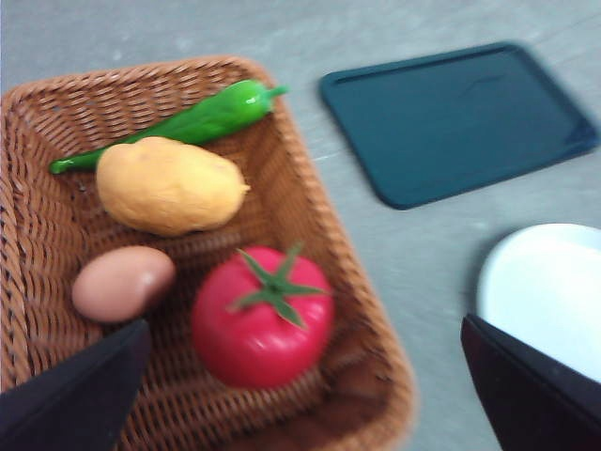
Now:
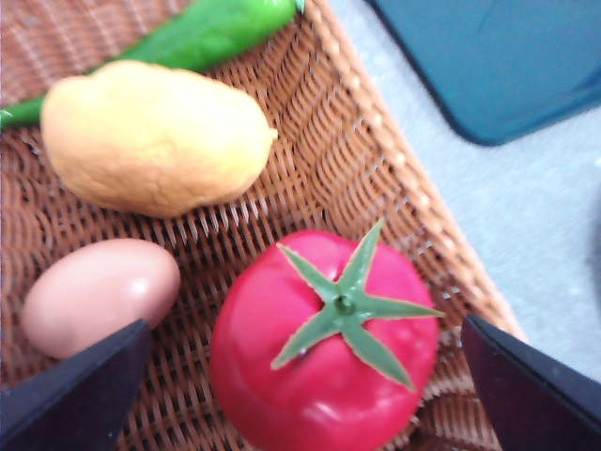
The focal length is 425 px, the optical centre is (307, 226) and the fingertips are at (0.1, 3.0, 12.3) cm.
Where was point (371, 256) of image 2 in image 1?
[295, 262]
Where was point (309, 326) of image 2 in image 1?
[252, 295]
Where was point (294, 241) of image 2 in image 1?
[250, 251]
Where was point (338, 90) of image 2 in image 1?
[290, 164]
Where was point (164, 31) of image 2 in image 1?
[178, 118]
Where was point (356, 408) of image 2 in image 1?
[275, 343]
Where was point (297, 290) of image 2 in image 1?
[247, 278]
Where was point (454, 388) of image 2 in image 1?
[352, 361]
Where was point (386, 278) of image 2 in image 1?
[302, 275]
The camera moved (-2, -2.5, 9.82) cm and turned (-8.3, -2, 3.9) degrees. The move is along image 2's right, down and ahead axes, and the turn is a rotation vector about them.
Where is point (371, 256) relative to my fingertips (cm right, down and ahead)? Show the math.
Same point in image 1: (295, 262)
Lens distortion: small
Without the rotation = (295, 262) rotated by (8.3, 2, -3.9) degrees = (310, 201)
Parallax in x = 310 - 371 = -61 px
Pixels from centre = 310 - 307 = 3 px
Depth = (focal length × move right - pixels from centre × move ahead) / parallax = (425 × (-2) - 3 × 9.82) / (-61) = (-850 - 29.46) / (-61) = -879.46 / (-61) = 14.4 cm
Right of the camera = (x - centre x) × depth / focal length = (371 - 307) × 14.4 / 425 = 2.2 cm
Down from the camera = (y - centre y) × depth / focal length = (256 - 226) × 14.4 / 425 = 1.0 cm
From the fingertips = (right, down, depth) - fingertips = (2.2, 1.0, 14.4) - (0.1, 3.0, 12.3) = (2.1, -2.0, 2.1) cm
Between the fingers? no
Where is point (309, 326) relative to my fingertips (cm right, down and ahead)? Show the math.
Same point in image 1: (252, 295)
Lens distortion: small
Without the rotation = (252, 295) rotated by (8.3, 2, -3.9) degrees = (270, 236)
Parallax in y = 236 - 326 = -90 px
Pixels from centre = 236 - 226 = 10 px
Depth = (focal length × move down - pixels from centre × move ahead) / parallax = (425 × (-2.5) - 10 × 9.82) / (-90) = (-1062.5 - 98.2) / (-90) = -1160.7 / (-90) = 12.9 cm
Right of the camera = (x - centre x) × depth / focal length = (309 - 307) × 12.9 / 425 = 0.1 cm
Down from the camera = (y - centre y) × depth / focal length = (326 - 226) × 12.9 / 425 = 3.0 cm
From the fingertips = (right, down, depth) - fingertips = (0.1, 3.0, 12.9) - (0.1, 3.0, 12.3) = (0.0, 0.0, 0.6) cm
Between the fingers? maybe
